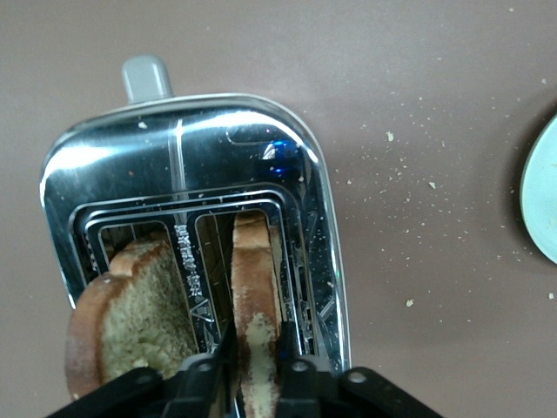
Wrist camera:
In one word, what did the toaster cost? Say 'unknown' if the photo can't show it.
Unknown

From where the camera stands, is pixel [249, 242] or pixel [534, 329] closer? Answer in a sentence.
Looking at pixel [249, 242] and pixel [534, 329], the camera sits closer to pixel [249, 242].

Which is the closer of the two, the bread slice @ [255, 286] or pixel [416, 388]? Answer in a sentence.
Measured from the camera, the closer of the bread slice @ [255, 286] and pixel [416, 388] is the bread slice @ [255, 286].

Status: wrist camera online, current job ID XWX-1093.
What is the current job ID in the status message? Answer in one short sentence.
The current job ID is XWX-1093.

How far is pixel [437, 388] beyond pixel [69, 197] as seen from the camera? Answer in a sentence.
From the viewpoint, pixel [437, 388] is farther than pixel [69, 197] by approximately 24.1 cm.

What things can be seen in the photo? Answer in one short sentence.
I can see a shiny metal toaster, two slices of bread, some crumbs, part of a light turquoise round object and the black gripper.

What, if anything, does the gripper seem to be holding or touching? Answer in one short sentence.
The gripper's fingers are on either side of a slice of bread, which it seems to be gripping.

